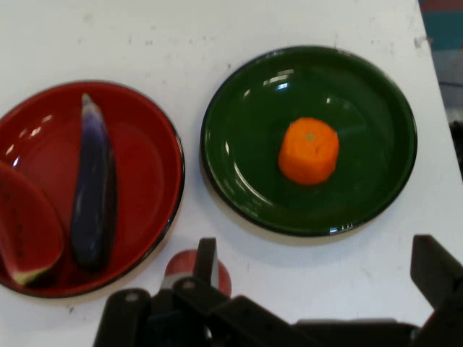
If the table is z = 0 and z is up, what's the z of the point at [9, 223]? 6 centimeters
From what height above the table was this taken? 45 centimeters
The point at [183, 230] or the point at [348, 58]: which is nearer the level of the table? the point at [183, 230]
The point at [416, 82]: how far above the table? 0 centimeters
